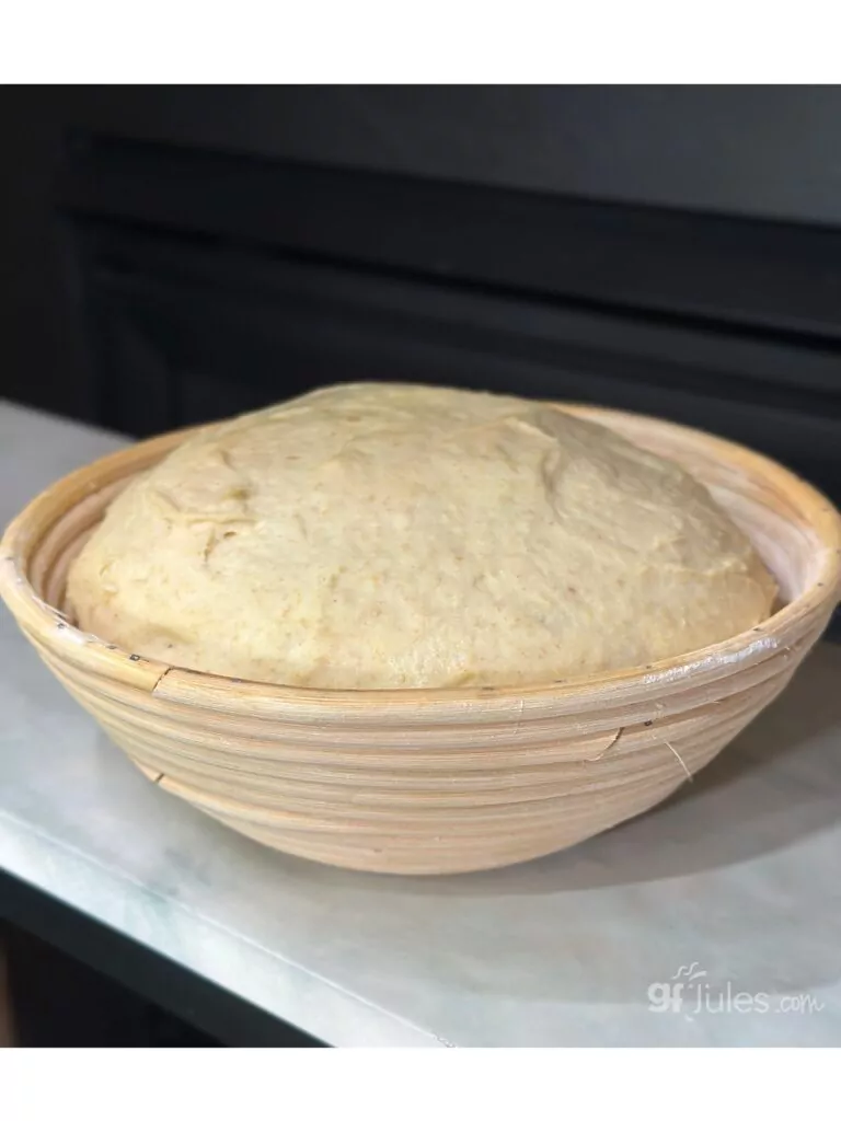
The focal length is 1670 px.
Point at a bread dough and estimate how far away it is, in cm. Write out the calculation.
Pixel: (416, 547)
Opposite edges: (85, 547), (758, 558)
Size in pixels = sqrt((758 - 85)**2 + (558 - 547)**2) = 673 px
Real size ~ 18.5 cm
Distance = focal length * real size / size in pixels = 1670 * 18.5 / 673 = 45.9 cm
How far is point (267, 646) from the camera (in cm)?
43.9
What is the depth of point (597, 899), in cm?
45.7
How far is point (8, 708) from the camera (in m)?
0.537
